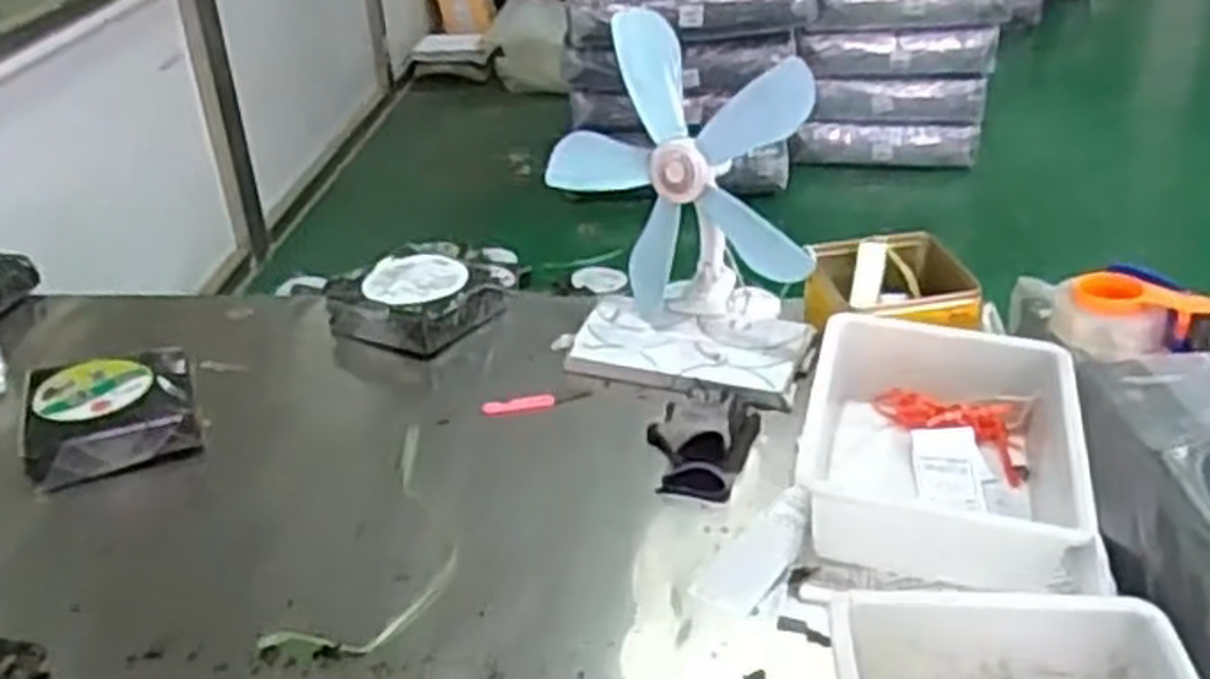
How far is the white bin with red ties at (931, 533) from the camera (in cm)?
122.9
